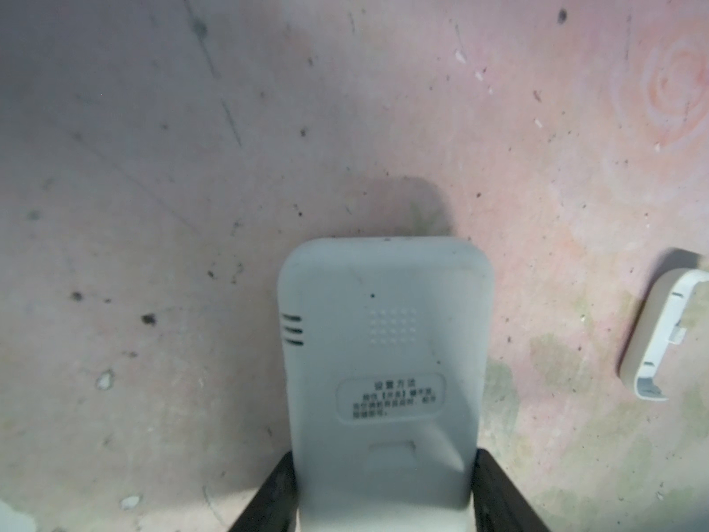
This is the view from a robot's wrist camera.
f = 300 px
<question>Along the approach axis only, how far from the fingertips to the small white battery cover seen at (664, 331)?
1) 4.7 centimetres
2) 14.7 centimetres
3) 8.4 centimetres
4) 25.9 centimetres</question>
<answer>1</answer>
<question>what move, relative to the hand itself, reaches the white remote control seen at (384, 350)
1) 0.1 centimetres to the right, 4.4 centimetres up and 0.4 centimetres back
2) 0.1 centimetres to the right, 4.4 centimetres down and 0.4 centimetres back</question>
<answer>1</answer>
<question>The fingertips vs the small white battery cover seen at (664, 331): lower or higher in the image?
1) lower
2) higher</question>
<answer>1</answer>
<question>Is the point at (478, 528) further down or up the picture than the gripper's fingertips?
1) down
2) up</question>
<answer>1</answer>
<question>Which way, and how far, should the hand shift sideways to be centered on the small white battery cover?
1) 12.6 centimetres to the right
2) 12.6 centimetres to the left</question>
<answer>1</answer>
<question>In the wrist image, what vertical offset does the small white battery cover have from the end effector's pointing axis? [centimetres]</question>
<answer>1.4 centimetres up.</answer>
